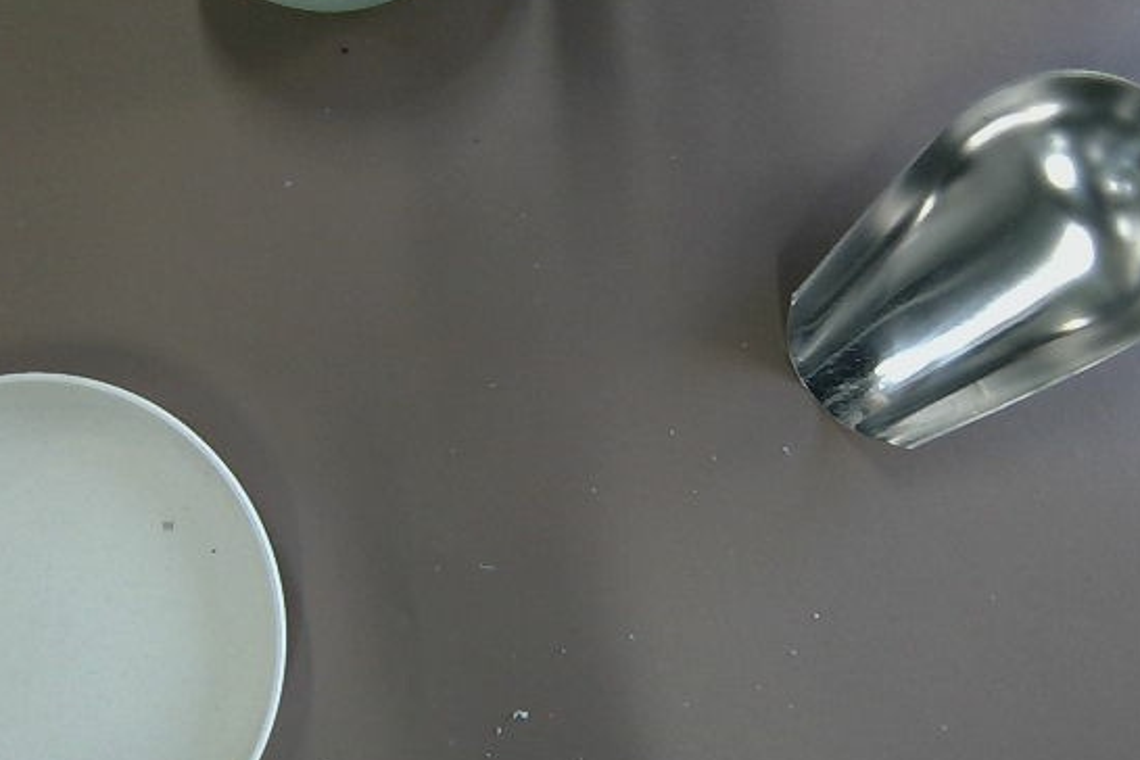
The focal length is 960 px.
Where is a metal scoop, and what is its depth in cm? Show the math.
Location: (1049, 228)
Edges: (976, 106), (1096, 363)
Span in the image = √((1096 − 976)² + (363 − 106)²) = 284 px
Real span ≈ 9.7 cm
Distance = focal length × real span ÷ span in the image = 960 × 9.7 ÷ 284 = 32.8 cm
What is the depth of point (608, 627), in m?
0.369
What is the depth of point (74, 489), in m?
0.384
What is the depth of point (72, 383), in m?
0.364
